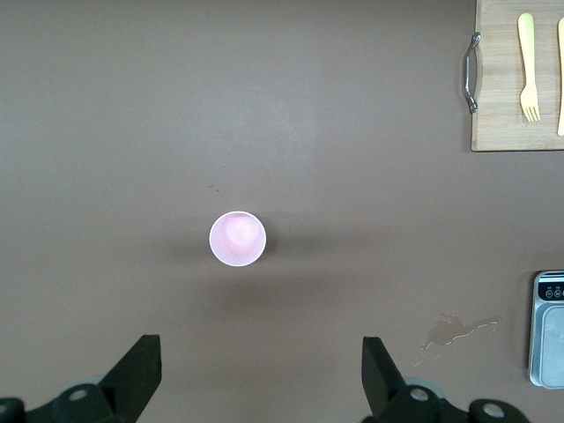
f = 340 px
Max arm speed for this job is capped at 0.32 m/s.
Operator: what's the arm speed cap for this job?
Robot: The arm speed is capped at 0.32 m/s.
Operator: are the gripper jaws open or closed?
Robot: open
Operator: How far into the scene is the spot at pixel (23, 32), counting from the camera? A rough figure will do. Write numbers in words.
Robot: Forty-nine centimetres.
Operator: Checking: how far is the spot at pixel (321, 57) from my camera right now? A rough figure will do. Write numbers in words.
Robot: Fifty-two centimetres.
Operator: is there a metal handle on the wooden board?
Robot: Yes, there's a metal handle on its left side.
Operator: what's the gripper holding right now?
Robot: nothing
Operator: Range to the cup at (238, 239)? A rough figure will do. Write numbers in words.
Robot: Fifty-four centimetres.
